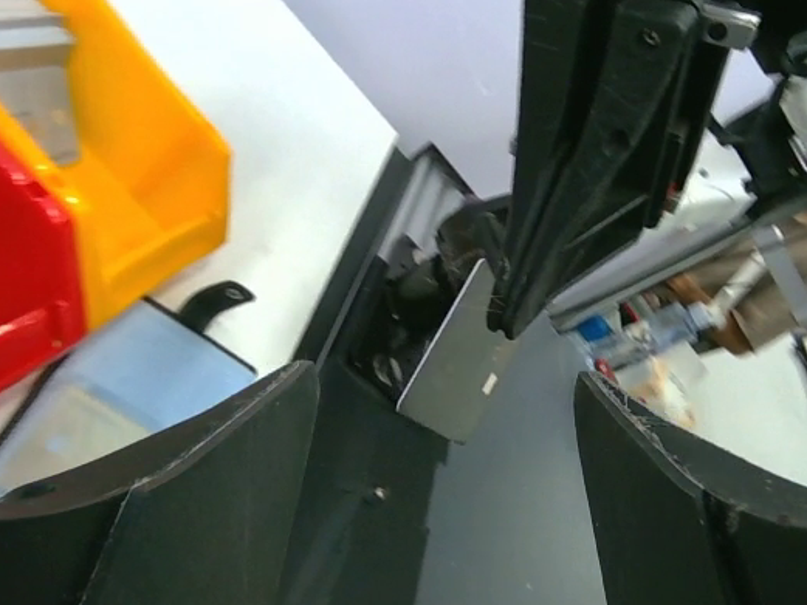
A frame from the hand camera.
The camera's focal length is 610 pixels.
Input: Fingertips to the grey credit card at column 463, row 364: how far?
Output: around 10.1 cm
